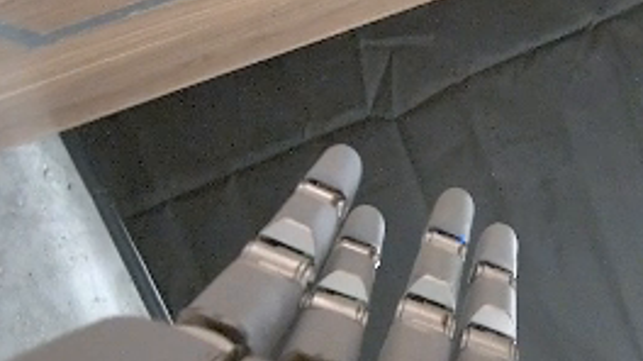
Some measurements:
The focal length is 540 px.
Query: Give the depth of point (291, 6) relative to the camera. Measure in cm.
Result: 56.4
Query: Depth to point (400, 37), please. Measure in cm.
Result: 70.1
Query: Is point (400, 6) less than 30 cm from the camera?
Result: no
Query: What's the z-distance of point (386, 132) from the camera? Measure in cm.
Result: 71.2
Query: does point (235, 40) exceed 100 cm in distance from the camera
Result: no
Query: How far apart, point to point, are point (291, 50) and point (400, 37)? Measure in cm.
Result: 13.2
